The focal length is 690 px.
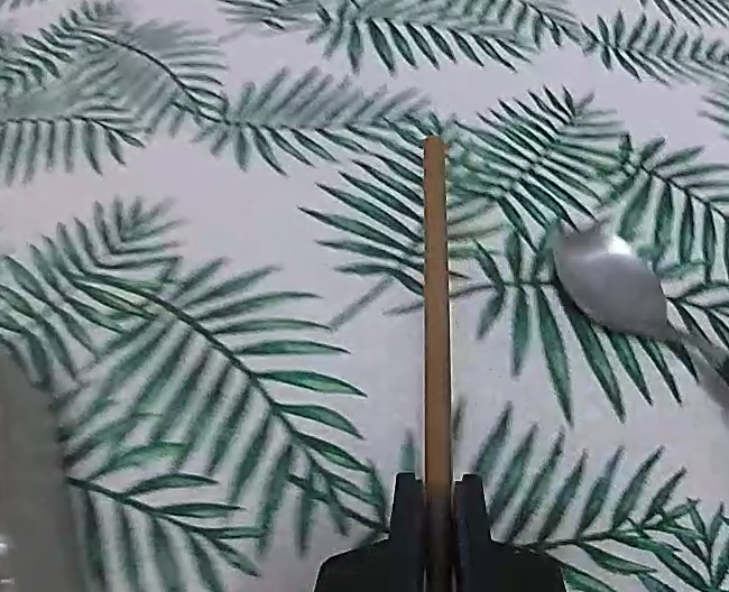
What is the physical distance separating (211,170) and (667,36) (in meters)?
0.28

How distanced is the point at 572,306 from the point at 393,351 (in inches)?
2.72

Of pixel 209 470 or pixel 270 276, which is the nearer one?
pixel 209 470

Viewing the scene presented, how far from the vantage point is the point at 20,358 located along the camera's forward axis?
23.8 cm

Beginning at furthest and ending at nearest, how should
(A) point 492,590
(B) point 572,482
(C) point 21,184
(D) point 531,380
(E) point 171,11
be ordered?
(E) point 171,11
(C) point 21,184
(D) point 531,380
(B) point 572,482
(A) point 492,590

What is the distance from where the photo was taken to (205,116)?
1.054ft

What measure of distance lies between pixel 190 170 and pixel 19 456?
162 millimetres

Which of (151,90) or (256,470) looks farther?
(151,90)

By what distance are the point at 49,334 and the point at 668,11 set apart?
1.307 ft

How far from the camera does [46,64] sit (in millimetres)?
364

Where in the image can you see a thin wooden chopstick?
(434, 292)

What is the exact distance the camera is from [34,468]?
0.18 metres

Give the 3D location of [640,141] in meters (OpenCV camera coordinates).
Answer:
(0.130, -0.075, 0.305)

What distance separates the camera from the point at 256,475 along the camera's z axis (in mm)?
209

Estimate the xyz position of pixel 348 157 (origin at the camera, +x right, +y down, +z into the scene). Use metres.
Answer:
(-0.008, -0.060, 0.298)

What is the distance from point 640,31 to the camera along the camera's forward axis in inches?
14.54

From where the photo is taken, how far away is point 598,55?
35.1 centimetres

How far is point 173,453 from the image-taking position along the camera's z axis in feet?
0.70
